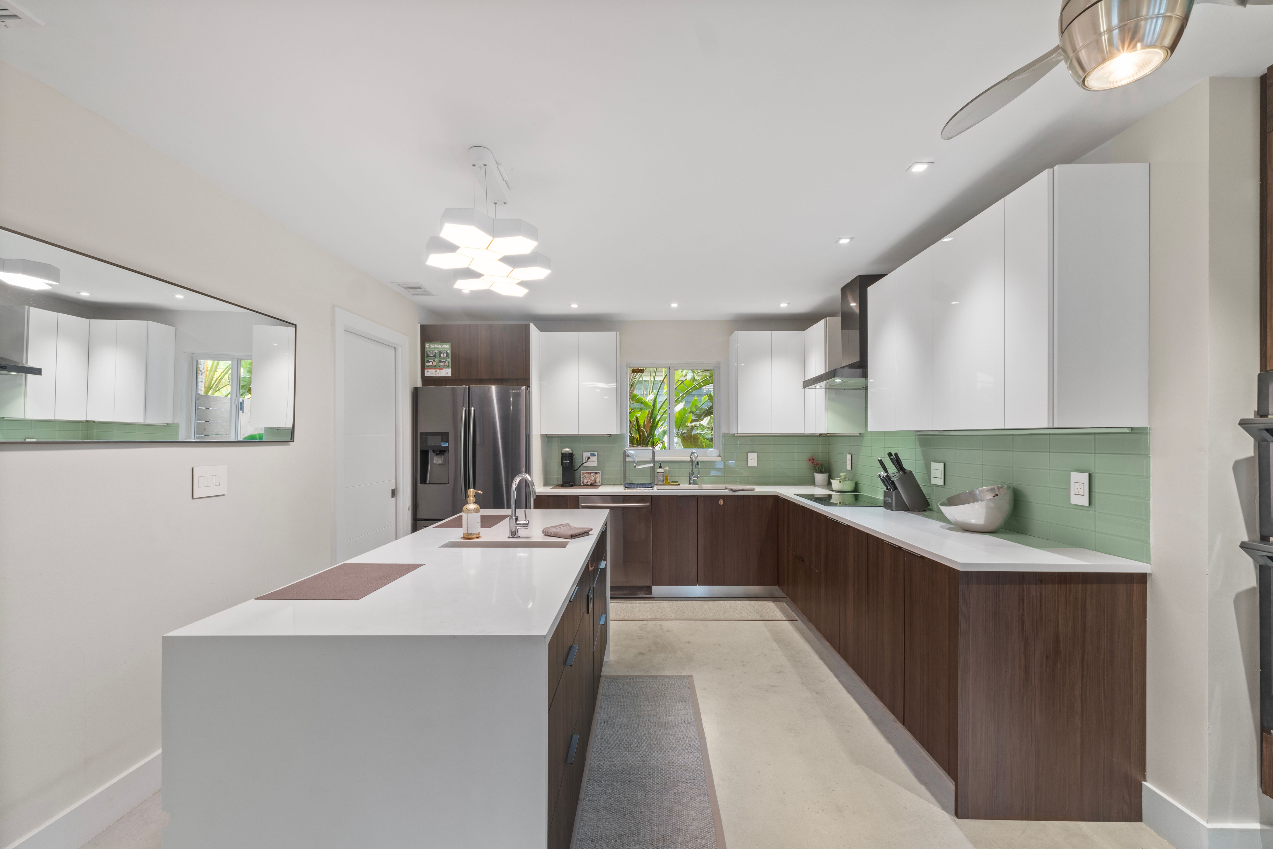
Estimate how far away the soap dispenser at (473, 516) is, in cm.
237.0
